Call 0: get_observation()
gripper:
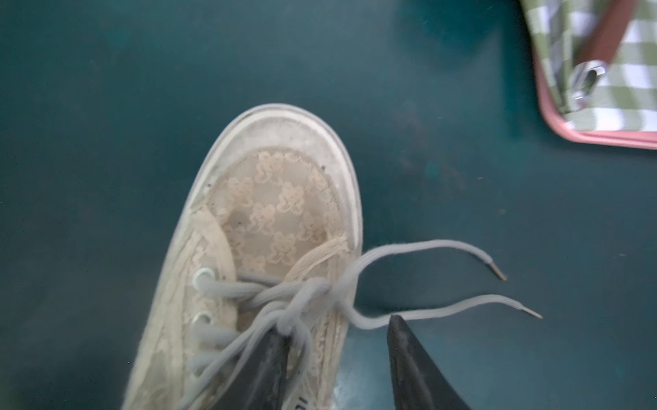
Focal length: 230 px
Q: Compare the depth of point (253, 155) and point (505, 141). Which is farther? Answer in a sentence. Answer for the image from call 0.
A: Between point (253, 155) and point (505, 141), the more distant from the lens is point (505, 141).
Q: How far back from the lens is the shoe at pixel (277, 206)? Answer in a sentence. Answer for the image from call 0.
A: Looking through the camera, the shoe at pixel (277, 206) is about 14.4 centimetres away.
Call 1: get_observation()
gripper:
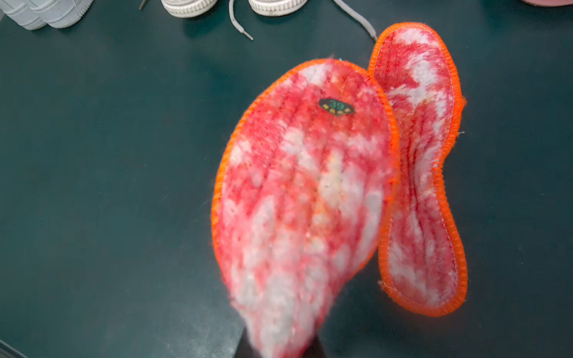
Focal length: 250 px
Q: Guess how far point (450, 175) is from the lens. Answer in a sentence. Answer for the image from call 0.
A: From where the picture was taken, point (450, 175) is about 18.8 centimetres away.
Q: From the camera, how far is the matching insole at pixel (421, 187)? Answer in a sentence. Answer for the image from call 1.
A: The matching insole at pixel (421, 187) sits 20.1 centimetres from the camera.
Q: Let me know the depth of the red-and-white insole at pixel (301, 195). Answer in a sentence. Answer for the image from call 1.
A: In camera coordinates, the red-and-white insole at pixel (301, 195) has a depth of 7.7 centimetres.
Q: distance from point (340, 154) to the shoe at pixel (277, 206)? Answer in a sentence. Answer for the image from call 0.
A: Between point (340, 154) and the shoe at pixel (277, 206), the distance is 5.2 centimetres.
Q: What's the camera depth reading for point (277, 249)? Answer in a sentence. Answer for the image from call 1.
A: The range from the camera to point (277, 249) is 7.1 centimetres.
